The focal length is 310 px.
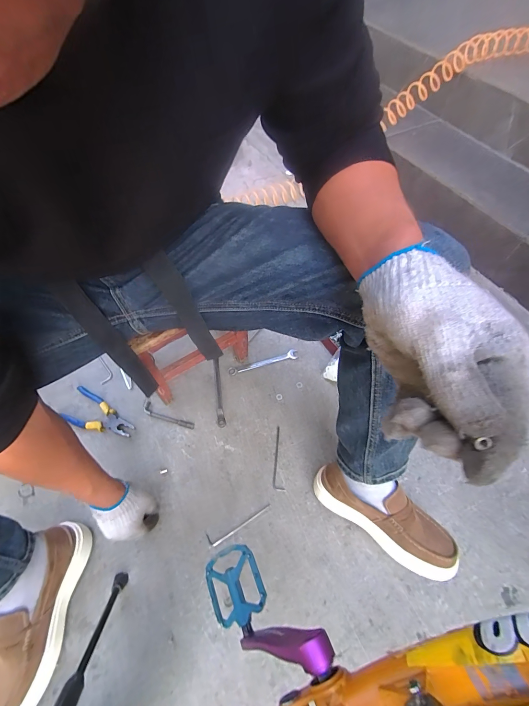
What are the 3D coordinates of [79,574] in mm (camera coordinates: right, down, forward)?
(-346, 415, 568)

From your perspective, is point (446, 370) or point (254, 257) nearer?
point (446, 370)

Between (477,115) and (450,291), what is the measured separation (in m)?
1.35

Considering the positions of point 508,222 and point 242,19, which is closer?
point 242,19

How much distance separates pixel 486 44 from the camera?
1.08m

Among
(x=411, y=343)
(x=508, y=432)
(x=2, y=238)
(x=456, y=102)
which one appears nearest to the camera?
(x=508, y=432)

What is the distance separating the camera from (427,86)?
107.7 cm

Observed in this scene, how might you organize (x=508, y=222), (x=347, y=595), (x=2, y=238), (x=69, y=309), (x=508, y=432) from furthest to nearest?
(x=508, y=222), (x=347, y=595), (x=69, y=309), (x=2, y=238), (x=508, y=432)

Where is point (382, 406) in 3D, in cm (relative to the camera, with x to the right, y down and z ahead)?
(16.7, 7.7, 43.5)

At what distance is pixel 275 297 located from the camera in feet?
1.23

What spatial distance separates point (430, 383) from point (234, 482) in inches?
22.49

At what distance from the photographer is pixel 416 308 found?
0.20 m

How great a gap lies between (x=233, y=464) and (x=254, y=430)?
8.9 cm

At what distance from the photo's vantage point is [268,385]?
2.569ft

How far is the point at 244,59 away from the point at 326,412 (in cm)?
64.8

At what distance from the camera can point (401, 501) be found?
55.0 centimetres

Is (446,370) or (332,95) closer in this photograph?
(446,370)

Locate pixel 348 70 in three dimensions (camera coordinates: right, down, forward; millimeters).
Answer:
(75, -251, 285)

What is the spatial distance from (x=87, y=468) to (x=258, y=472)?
1.159ft

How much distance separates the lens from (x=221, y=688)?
50.1 centimetres

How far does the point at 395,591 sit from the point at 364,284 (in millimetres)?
610

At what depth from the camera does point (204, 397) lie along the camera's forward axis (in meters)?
0.76

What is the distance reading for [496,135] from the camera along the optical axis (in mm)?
1061
